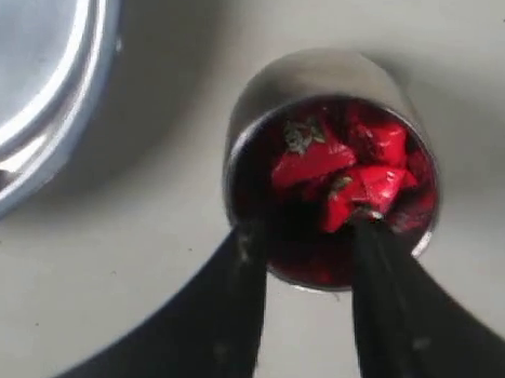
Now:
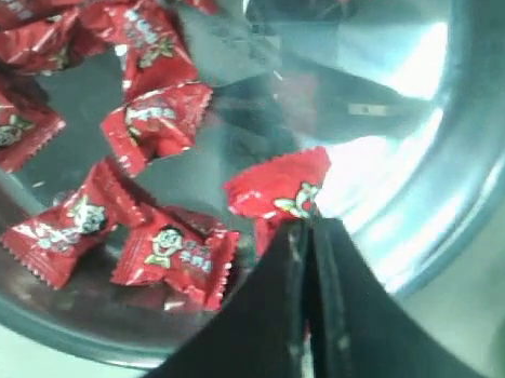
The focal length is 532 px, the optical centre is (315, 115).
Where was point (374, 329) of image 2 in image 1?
on the gripper
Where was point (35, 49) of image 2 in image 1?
out of view
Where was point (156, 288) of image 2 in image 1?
out of view
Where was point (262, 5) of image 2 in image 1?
out of view
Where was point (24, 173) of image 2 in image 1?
out of view
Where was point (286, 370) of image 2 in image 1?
on the gripper
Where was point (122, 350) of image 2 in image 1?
out of view
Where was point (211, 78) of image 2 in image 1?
out of view
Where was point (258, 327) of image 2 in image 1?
on the gripper
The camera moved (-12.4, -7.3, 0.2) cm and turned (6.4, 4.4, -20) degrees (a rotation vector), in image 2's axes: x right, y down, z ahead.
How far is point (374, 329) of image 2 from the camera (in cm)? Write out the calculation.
Same point in image 1: it moves with the camera, so can't triangulate
Depth: about 7.4 cm
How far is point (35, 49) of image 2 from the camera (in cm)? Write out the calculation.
Same point in image 1: out of view, so can't triangulate
Depth: about 17.9 cm
